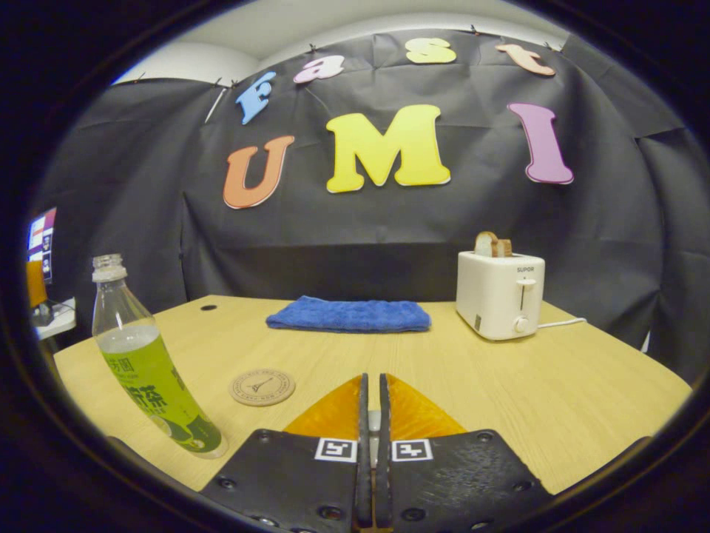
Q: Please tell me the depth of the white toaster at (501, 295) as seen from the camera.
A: 33.2 cm
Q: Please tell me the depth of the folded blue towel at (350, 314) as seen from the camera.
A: 50.3 cm
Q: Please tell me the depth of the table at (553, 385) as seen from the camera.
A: 18.0 cm
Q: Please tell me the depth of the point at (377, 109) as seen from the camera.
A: 59.4 cm
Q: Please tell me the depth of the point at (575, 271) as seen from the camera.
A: 44.1 cm
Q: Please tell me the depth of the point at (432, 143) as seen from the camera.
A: 55.1 cm
